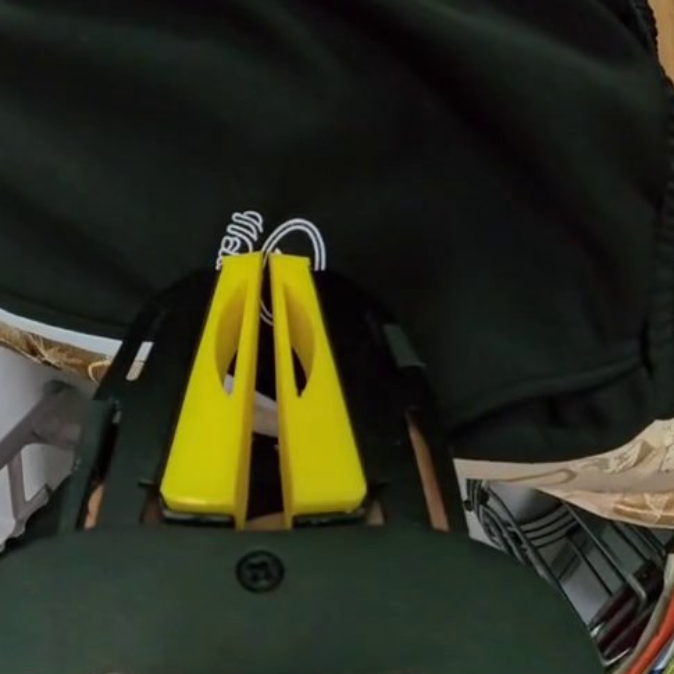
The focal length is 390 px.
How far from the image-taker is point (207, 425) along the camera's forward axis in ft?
0.23

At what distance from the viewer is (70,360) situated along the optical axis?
0.539 ft

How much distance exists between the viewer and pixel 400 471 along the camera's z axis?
71 millimetres

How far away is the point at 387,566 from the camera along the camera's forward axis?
5.2 cm

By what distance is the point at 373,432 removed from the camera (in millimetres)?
76

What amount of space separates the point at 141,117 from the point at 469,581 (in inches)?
6.30

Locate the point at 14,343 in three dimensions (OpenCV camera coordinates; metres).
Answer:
(-0.176, 0.011, 0.166)

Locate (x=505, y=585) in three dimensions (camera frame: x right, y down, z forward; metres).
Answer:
(0.027, 0.038, 0.051)

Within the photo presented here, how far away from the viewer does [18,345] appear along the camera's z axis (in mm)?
165

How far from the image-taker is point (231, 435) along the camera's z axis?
70 mm

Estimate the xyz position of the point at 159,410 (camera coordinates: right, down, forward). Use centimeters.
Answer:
(-3.5, 1.6, 7.1)

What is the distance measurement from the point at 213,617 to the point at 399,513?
0.04 m

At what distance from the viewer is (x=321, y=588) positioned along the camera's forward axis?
0.05 meters

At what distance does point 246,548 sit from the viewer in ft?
0.17
